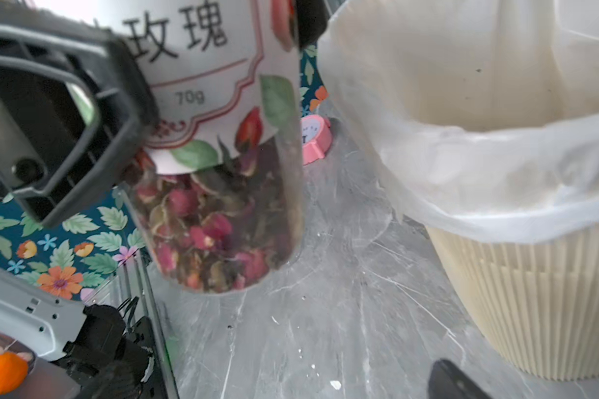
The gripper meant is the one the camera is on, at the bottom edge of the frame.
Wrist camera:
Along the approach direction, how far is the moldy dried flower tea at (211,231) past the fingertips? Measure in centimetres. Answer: Approximately 2.2 centimetres.
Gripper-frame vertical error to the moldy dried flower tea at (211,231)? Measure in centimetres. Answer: Up by 3.3 centimetres.
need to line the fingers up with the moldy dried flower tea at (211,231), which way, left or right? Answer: left
